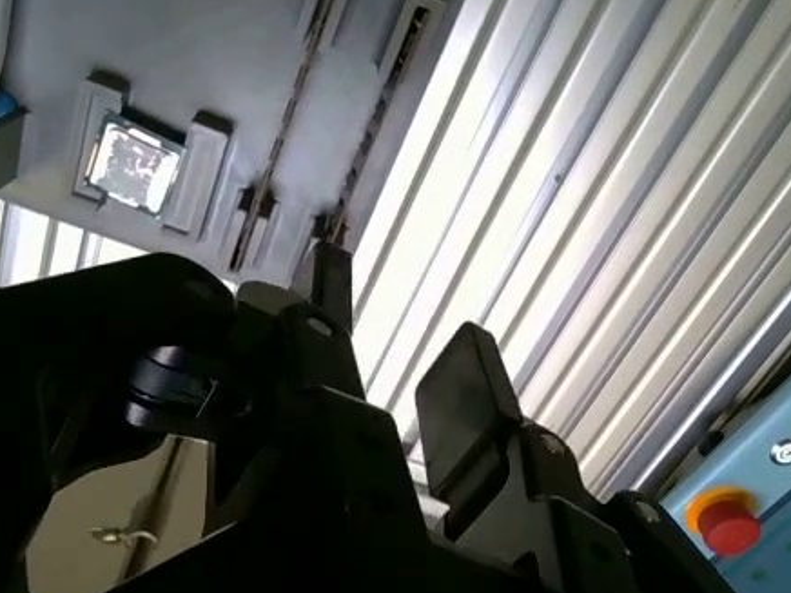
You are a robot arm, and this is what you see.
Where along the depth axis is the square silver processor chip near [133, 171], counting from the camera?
about 31.7 cm
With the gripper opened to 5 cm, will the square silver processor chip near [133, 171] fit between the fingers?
yes
